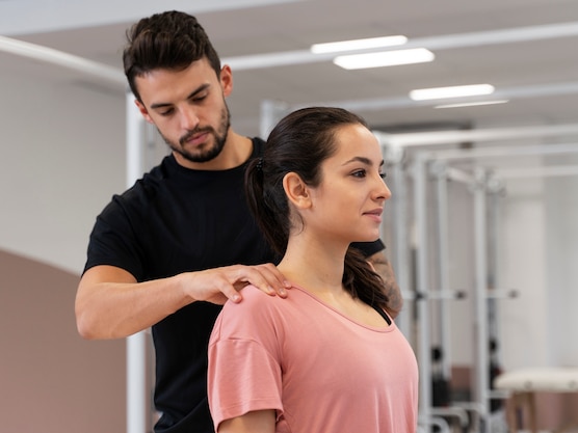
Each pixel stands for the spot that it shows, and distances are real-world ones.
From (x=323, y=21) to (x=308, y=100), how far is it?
2341 millimetres

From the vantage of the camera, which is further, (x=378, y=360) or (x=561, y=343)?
(x=561, y=343)

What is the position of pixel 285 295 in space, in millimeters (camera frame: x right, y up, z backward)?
(-5, -99, -1229)

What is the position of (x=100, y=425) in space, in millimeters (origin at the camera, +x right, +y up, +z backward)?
(-458, -507, -2384)

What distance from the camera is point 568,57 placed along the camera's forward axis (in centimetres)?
543

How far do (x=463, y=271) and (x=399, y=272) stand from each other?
3.00 m

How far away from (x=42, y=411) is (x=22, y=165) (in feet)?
1.76

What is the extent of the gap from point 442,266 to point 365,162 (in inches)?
185

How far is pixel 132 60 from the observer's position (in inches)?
65.5

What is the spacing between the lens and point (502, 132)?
163 inches

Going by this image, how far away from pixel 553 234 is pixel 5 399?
5908 millimetres

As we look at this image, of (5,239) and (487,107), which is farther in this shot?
(487,107)

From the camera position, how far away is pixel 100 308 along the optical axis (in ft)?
5.02

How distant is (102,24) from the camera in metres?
4.24

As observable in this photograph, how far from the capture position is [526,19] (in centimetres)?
464

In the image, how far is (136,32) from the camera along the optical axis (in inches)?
66.1

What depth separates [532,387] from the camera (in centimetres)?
526

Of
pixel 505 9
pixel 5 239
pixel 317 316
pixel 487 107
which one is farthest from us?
pixel 487 107

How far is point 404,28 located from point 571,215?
122 inches

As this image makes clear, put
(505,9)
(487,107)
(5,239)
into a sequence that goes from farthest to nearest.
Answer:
(487,107) > (505,9) > (5,239)

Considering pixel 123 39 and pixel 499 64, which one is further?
pixel 499 64

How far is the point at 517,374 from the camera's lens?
5410 millimetres

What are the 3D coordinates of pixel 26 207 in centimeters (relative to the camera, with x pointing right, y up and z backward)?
(-58, 2, -216)
